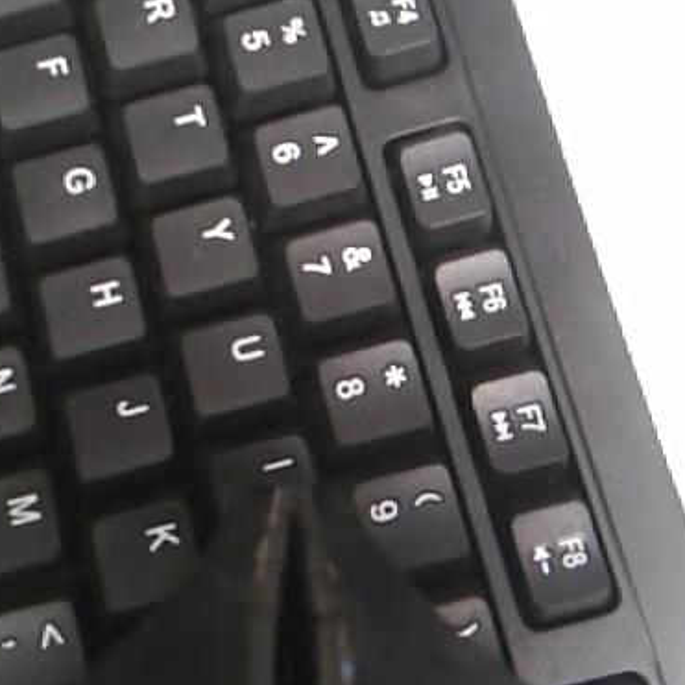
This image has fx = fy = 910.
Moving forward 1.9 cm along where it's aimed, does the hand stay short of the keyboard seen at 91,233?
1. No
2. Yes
2
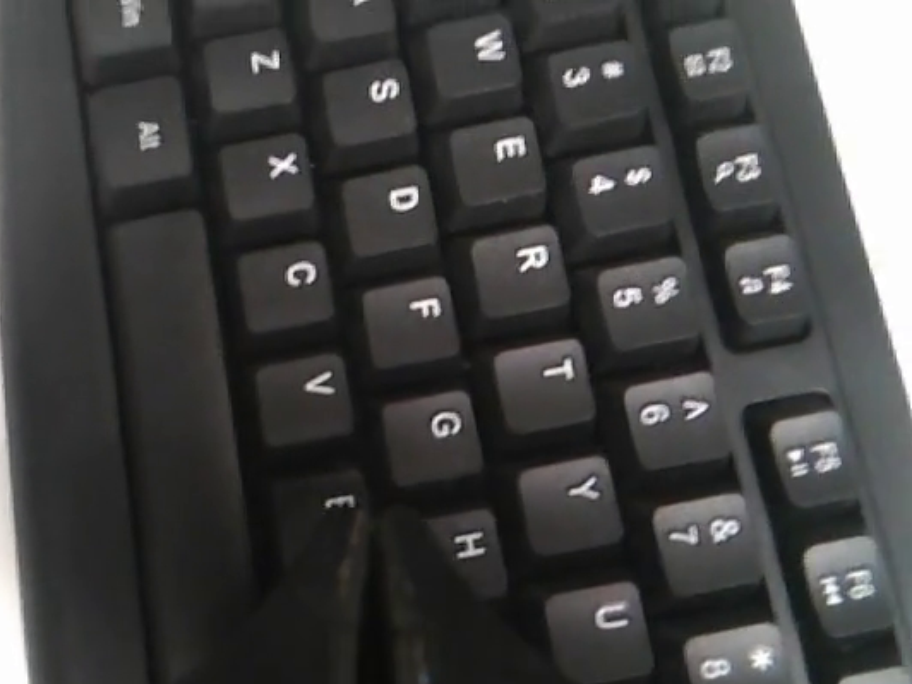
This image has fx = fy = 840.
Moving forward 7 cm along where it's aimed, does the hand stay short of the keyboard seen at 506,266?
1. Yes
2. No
2
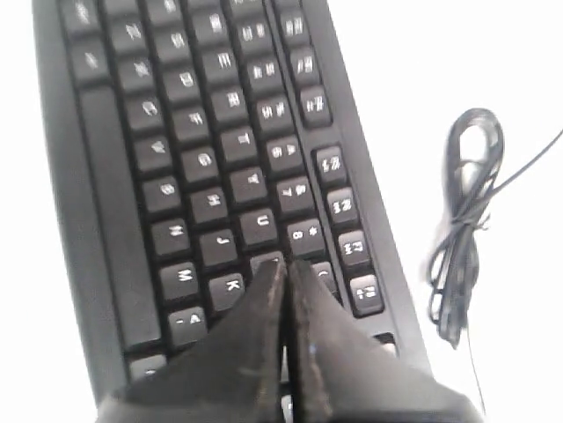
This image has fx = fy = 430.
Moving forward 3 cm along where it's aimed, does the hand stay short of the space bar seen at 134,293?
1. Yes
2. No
1
